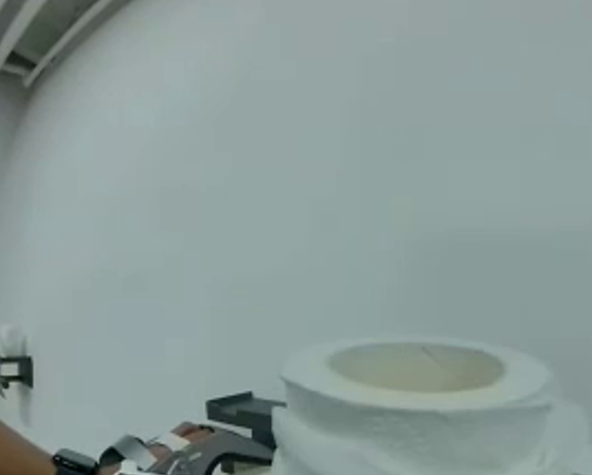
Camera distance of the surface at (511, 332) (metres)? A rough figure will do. 0.29 metres
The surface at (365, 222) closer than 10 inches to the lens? no
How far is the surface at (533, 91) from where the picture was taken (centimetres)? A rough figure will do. 36 centimetres
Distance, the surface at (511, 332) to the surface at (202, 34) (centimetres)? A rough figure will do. 96 centimetres
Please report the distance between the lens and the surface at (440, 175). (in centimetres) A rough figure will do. 40 centimetres
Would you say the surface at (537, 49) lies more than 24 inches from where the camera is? no
